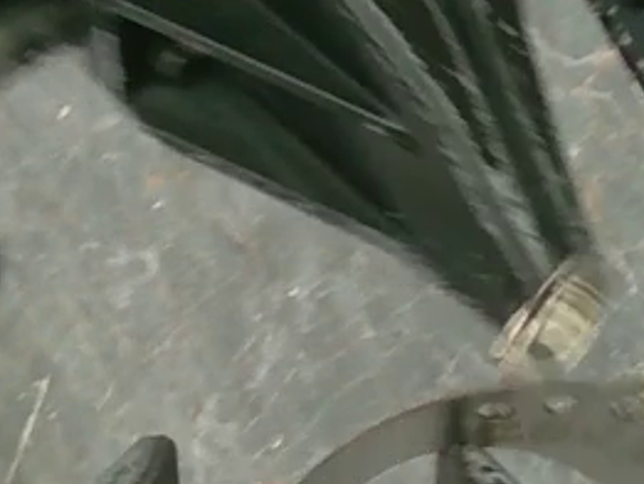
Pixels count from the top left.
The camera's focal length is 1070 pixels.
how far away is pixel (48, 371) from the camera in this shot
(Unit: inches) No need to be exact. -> 25 inches
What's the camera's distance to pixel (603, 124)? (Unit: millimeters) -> 485 millimeters
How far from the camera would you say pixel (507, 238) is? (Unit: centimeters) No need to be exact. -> 15 centimeters
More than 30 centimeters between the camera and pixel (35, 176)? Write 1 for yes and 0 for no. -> 1
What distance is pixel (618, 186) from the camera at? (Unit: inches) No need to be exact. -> 18 inches
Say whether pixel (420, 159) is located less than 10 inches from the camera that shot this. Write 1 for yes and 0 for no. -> 1
